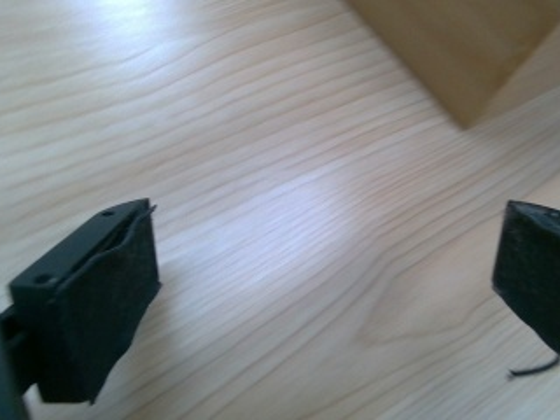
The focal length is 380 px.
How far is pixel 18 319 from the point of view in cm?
5.9

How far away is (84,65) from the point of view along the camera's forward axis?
0.140m

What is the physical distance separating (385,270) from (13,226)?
0.111m

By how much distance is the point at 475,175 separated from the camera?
0.144 meters

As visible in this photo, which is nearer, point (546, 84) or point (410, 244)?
point (410, 244)

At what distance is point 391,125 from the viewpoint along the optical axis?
0.490 feet

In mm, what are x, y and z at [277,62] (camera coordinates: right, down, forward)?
(-1, -61, 156)

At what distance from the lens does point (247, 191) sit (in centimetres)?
12.6

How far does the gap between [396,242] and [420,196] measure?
2.2cm

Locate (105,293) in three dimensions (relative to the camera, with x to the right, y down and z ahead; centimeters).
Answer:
(-3.2, 1.5, 7.1)

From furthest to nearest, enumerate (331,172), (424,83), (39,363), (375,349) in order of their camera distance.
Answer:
(424,83) → (331,172) → (375,349) → (39,363)

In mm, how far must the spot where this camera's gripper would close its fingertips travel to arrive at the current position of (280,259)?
14

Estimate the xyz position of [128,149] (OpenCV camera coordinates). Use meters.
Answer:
(-0.050, -0.020, 0.127)

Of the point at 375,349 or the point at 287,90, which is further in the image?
the point at 287,90

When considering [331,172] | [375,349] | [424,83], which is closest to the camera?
[375,349]

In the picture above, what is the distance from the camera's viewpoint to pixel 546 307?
7.5 centimetres

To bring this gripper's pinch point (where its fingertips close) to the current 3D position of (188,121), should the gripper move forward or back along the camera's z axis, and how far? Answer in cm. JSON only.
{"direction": "forward", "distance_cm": 2.2}

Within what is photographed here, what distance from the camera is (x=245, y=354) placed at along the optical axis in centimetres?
10.3

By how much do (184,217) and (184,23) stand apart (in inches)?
3.54

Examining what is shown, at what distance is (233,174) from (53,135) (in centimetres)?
6.0

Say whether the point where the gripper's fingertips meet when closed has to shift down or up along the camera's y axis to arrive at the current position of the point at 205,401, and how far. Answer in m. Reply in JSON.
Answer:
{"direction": "down", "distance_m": 0.041}

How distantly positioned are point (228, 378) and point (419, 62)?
138 millimetres

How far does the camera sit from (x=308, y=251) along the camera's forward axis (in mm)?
120

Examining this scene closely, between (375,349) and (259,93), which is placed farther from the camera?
(259,93)

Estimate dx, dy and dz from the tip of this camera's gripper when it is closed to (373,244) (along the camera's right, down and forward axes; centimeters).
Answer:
(1.9, 0.4, 1.1)

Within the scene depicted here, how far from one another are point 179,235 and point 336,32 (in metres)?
0.118

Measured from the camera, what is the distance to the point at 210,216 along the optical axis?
12.0 centimetres
